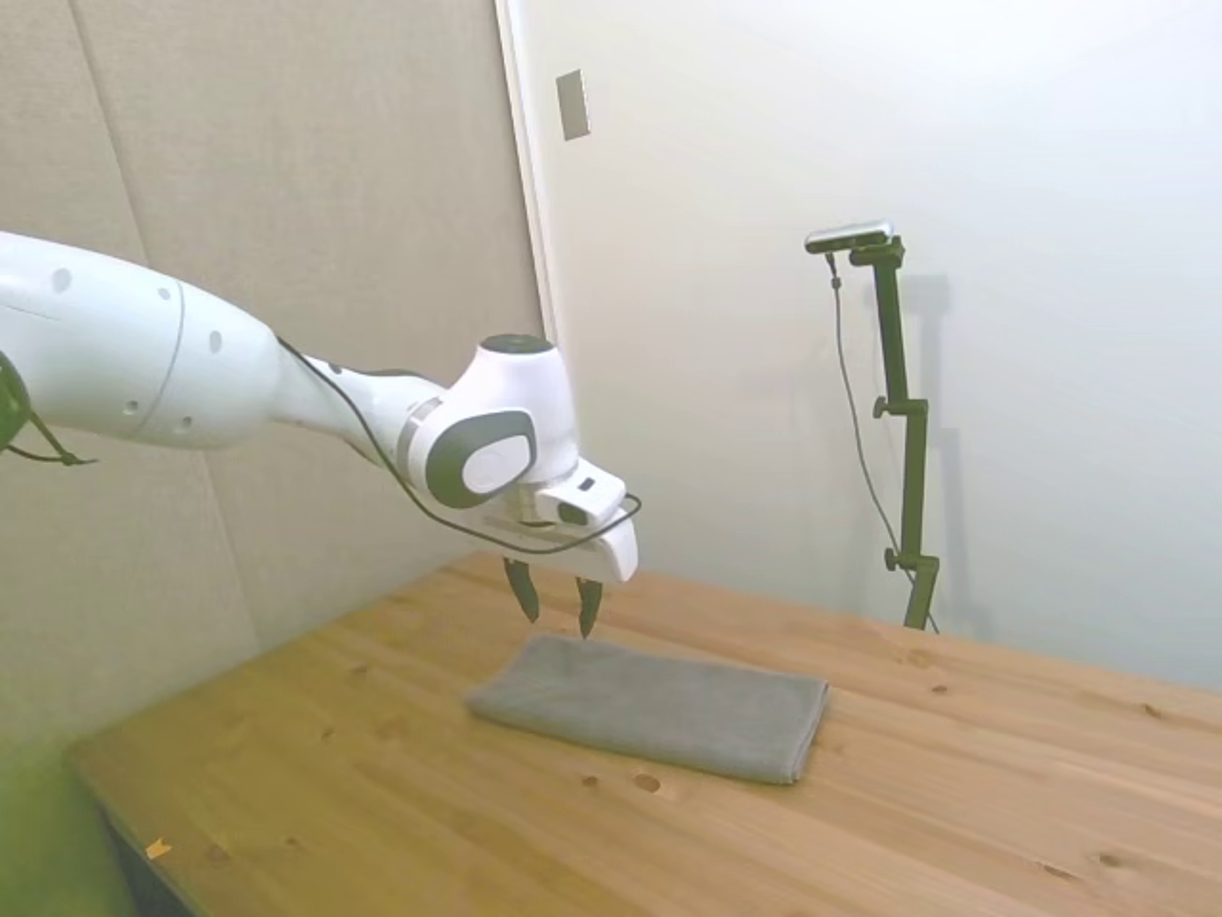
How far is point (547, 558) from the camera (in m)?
0.80
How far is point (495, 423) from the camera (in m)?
0.65
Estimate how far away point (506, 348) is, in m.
0.67
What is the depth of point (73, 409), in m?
0.43
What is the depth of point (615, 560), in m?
0.75
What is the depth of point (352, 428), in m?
0.69
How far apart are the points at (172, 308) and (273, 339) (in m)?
0.07
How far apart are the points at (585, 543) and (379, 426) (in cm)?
23.2
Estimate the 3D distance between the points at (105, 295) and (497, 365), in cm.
30.2
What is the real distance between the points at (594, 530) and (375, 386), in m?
0.25
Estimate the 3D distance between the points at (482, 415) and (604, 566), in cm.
21.5
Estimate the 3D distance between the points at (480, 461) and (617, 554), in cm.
18.2
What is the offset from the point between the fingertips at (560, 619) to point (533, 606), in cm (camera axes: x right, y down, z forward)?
-3.1, -1.6, -0.1
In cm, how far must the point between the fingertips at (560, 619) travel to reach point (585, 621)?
4.7
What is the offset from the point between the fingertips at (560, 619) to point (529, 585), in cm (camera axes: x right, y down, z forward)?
-3.4, -4.2, -1.6
